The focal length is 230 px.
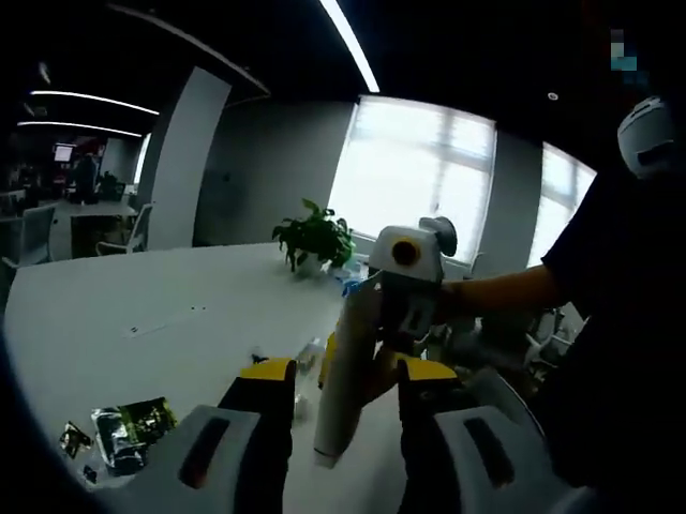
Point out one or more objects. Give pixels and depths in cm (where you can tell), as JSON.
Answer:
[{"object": "small bottle", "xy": [306, 354], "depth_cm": 45.1}, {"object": "foil sachet", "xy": [128, 427]}, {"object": "white table", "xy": [161, 321], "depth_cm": 39.8}, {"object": "potted plant", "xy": [319, 239], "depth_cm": 104.9}]

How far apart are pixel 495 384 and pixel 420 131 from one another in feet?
9.039

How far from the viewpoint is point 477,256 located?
7.120 ft

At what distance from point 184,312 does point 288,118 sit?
3.208 m

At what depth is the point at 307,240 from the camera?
1.042m

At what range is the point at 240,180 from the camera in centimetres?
309.4

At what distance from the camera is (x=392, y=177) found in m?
2.491

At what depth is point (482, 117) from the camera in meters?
1.985

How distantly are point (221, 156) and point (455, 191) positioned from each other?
3.628 meters

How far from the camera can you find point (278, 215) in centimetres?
293.7

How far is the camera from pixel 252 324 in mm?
547

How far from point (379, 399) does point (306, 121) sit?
3.257m

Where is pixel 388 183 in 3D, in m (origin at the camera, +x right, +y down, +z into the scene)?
(0.481, -0.852, 2.517)

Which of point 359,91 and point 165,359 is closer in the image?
point 165,359

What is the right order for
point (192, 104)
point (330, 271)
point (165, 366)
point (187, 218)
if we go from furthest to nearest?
point (187, 218) > point (192, 104) > point (330, 271) > point (165, 366)

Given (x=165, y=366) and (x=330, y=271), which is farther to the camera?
(x=330, y=271)

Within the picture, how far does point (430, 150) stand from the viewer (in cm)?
231.8

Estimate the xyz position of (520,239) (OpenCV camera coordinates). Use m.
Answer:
(1.976, -0.202, 2.039)
